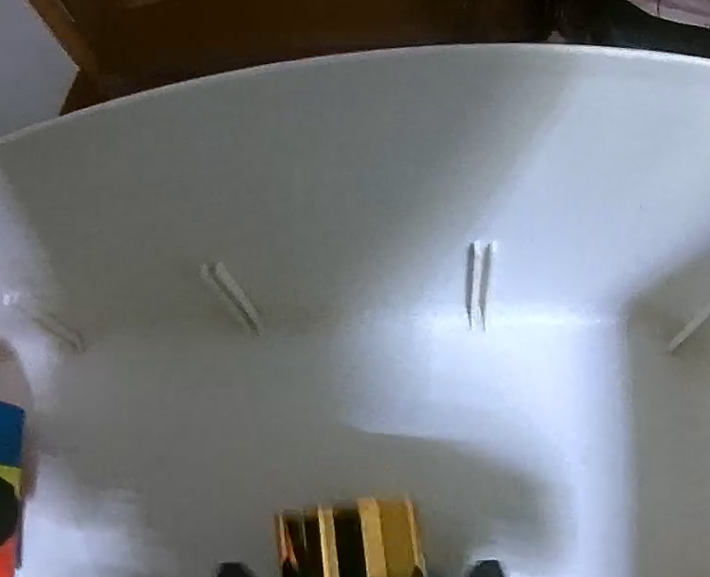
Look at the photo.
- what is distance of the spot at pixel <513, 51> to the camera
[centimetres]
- 7.1 centimetres
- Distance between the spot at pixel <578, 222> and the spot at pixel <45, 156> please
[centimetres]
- 9.5 centimetres
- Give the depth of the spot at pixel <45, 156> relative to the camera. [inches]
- 3.4 inches
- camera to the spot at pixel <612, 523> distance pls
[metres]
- 0.122 metres
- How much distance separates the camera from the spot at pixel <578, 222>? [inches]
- 4.2 inches
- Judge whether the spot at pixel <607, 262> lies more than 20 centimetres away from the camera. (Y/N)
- N
